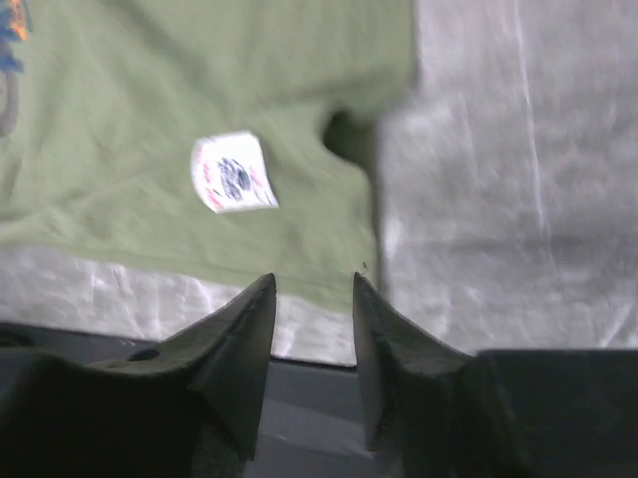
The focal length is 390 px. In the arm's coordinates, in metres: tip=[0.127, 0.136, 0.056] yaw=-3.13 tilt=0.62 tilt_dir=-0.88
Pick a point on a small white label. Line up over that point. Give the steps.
Small white label: pixel (234, 172)
Where the gripper would land: (362, 235)
Gap right in the picture ~ -0.073 m
Gap up in the picture ~ 0.025 m
Picture right, in the arm's axes = (cos(yaw), sin(yaw)) = (cos(-3.13), sin(-3.13)) = (-1.000, -0.012)
Picture up, in the arm's axes = (-sin(yaw), cos(yaw)) = (0.012, -1.000)
Move = gap right * picture right + gap up * picture up = -0.073 * (-1.000, -0.012) + 0.025 * (0.012, -1.000) = (0.073, -0.024) m
Target = tip + move = (0.127, 0.136) + (0.073, -0.024) = (0.200, 0.112) m
Length of the move = sqrt(0.073**2 + (-0.024)**2) = 0.077 m
Already lined up (within 0.02 m)? 0.077 >= 0.02, so no
